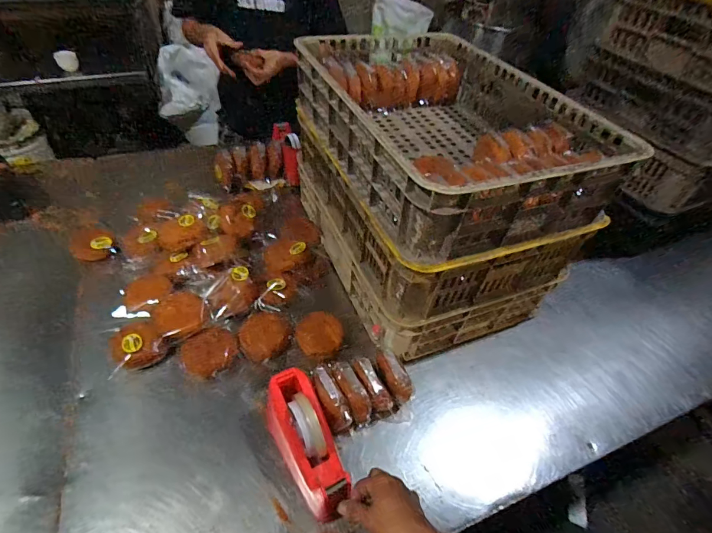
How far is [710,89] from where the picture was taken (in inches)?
29.48

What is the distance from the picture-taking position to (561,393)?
2.359ft

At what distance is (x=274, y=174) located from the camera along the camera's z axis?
1.086 m

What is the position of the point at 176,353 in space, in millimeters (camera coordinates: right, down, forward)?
(-322, 156, 680)

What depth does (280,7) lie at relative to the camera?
115.1cm

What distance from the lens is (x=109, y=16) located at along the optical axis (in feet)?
6.584

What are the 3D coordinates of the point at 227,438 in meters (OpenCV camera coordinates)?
(-0.209, 0.281, 0.615)

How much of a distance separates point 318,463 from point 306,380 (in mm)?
118

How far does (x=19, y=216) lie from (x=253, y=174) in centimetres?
54.8

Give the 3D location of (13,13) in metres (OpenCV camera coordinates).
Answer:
(-1.635, -1.209, 1.809)

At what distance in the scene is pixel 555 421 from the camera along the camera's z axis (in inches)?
26.78

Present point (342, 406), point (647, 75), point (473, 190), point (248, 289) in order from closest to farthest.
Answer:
1. point (473, 190)
2. point (342, 406)
3. point (248, 289)
4. point (647, 75)

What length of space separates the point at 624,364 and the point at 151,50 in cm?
268.9

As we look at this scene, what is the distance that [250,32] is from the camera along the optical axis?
121.0 centimetres

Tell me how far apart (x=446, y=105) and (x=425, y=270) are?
1.846 ft

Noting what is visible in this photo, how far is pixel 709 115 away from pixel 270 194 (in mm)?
1014

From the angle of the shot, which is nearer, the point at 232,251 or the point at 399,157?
the point at 399,157

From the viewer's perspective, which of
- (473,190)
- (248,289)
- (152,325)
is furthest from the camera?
(248,289)

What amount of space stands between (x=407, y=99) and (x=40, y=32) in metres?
2.115

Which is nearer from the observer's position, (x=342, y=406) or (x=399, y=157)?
(x=399, y=157)

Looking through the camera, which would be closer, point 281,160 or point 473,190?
point 473,190

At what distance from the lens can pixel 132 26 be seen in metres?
2.085

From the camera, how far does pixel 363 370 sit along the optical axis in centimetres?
62.9
